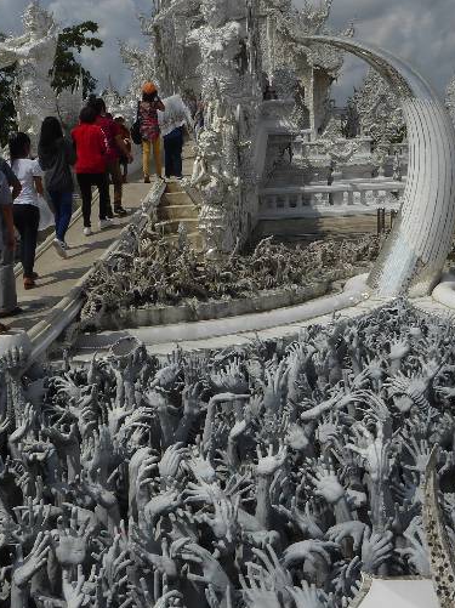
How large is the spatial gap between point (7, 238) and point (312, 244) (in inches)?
261

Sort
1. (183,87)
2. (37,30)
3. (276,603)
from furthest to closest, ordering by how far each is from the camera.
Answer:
(183,87) > (37,30) > (276,603)

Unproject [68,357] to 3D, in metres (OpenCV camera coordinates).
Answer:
(-1.40, 0.47, 6.02)

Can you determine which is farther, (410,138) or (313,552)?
(410,138)

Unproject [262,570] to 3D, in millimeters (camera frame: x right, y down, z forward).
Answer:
(151, 1171, 3069)

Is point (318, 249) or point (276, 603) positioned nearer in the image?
point (276, 603)

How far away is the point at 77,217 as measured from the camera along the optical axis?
32.0 feet

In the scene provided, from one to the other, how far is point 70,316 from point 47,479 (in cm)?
241

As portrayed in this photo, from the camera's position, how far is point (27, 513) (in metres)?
3.55

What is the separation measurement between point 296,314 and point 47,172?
3222 mm

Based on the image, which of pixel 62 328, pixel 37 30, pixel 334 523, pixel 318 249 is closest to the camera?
pixel 334 523

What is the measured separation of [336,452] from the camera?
13.4 feet

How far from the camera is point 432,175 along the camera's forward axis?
8.73 m

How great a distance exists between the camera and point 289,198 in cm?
1406

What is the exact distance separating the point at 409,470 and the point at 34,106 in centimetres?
1210

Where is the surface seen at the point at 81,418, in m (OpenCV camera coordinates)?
(-0.96, 0.75, 4.52)

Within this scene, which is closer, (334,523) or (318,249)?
(334,523)

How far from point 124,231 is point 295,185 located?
743 centimetres

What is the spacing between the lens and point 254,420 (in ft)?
15.0

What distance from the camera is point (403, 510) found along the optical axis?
364 cm

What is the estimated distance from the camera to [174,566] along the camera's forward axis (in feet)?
10.0

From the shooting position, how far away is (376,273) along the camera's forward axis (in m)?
8.67

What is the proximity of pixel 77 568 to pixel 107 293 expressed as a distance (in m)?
4.15
